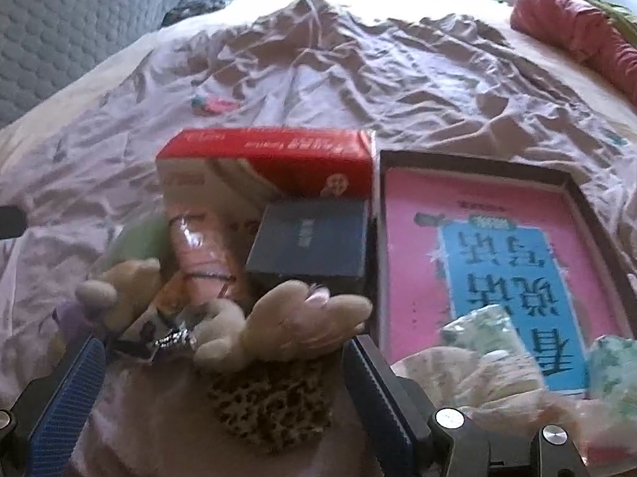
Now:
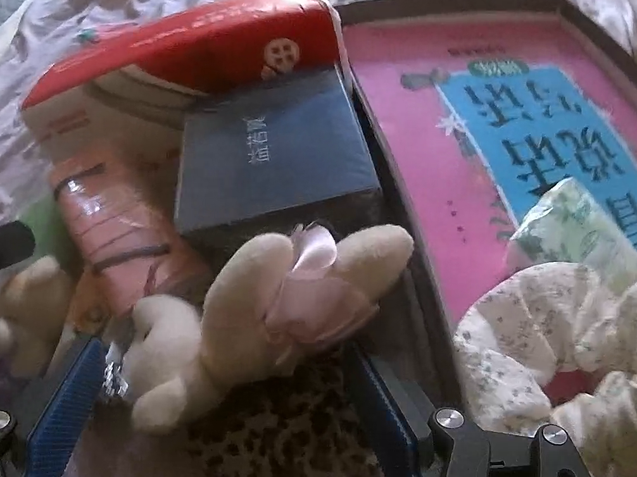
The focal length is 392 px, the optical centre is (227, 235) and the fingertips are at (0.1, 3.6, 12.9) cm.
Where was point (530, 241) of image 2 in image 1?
[449, 333]
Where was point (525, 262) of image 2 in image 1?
[441, 344]
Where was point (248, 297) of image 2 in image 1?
[276, 309]
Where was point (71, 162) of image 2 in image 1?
[184, 206]
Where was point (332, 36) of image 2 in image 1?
[370, 182]
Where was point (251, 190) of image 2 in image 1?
[294, 259]
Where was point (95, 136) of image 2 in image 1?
[204, 195]
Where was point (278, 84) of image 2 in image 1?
[329, 202]
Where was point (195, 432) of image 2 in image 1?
[219, 384]
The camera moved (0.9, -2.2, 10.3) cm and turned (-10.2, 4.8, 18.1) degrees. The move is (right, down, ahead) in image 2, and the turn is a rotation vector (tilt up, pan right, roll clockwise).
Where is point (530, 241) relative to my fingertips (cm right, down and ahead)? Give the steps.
Same point in image 1: (449, 333)
Lens distortion: too large to triangulate
Estimated depth ≈ 11.5 cm
Right of the camera ≈ 11.4 cm
Down from the camera ≈ 0.2 cm
Offset = (right, down, depth) − fingertips = (11.4, 0.2, 11.5) − (0.1, 3.6, 12.9) = (11.3, -3.4, -1.4) cm
If I closed now, would that point be between the fingertips? no
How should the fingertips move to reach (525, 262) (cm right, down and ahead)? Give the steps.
Same point in image 1: (441, 344)
Lens distortion: too large to triangulate
Estimated depth ≈ 11.4 cm
Right of the camera ≈ 11.0 cm
Down from the camera ≈ 1.0 cm
Offset = (right, down, depth) − fingertips = (11.0, 1.0, 11.4) − (0.1, 3.6, 12.9) = (10.9, -2.6, -1.5) cm
If I closed now, would that point be between the fingertips? no
